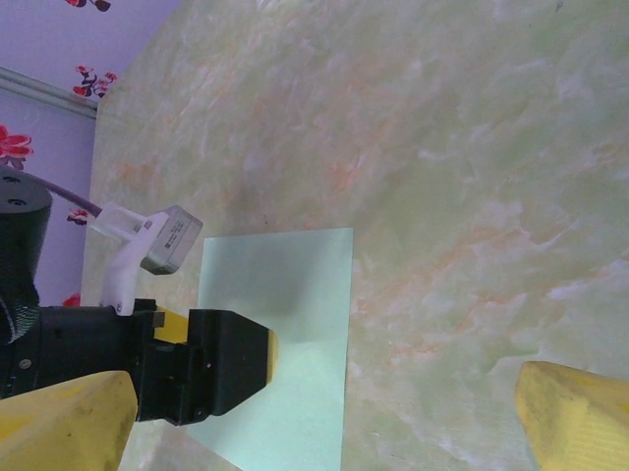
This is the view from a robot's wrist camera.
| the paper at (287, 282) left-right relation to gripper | left |
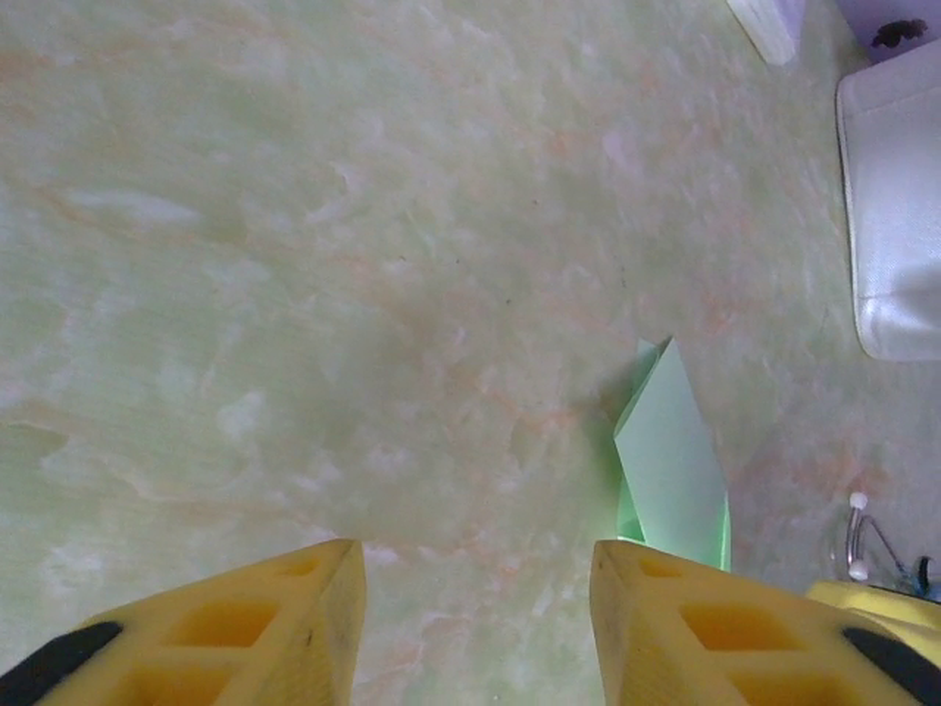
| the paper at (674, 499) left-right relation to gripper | right |
